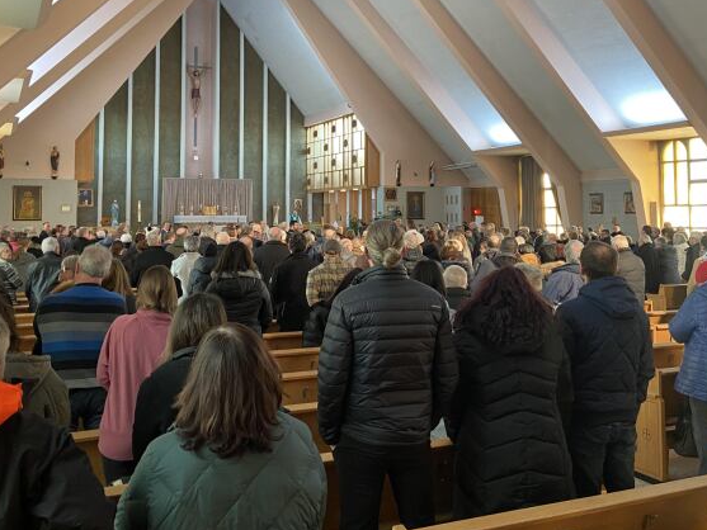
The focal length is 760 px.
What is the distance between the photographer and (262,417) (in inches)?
74.3

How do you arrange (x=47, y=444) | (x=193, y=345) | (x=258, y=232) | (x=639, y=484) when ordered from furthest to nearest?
(x=258, y=232) > (x=639, y=484) > (x=193, y=345) > (x=47, y=444)

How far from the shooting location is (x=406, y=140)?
2330cm

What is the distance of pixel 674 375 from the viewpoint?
17.6 feet

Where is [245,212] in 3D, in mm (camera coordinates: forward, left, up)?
(26546, 3795, 1854)

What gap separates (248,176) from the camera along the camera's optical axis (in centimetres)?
2714

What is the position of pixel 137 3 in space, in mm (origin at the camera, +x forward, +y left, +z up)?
(14131, 4044, 4913)

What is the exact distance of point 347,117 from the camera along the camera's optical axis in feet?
80.1

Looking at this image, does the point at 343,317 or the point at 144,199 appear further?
the point at 144,199

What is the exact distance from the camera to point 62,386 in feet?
8.94

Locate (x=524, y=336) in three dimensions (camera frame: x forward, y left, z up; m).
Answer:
(2.87, -0.65, -0.27)

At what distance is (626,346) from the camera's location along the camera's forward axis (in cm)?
342

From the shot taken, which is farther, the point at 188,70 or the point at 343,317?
the point at 188,70

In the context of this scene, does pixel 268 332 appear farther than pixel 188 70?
No

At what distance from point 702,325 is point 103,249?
327 centimetres

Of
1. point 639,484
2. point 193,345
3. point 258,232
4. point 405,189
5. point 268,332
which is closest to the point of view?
point 193,345

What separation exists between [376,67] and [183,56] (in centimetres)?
783

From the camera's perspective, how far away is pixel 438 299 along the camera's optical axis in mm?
3101

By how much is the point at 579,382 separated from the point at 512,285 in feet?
2.55

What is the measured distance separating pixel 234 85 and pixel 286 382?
2305 centimetres

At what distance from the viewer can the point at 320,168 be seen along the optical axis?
87.6 feet

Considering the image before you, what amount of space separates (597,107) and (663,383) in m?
11.8

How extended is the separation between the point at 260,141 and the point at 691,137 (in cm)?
1515
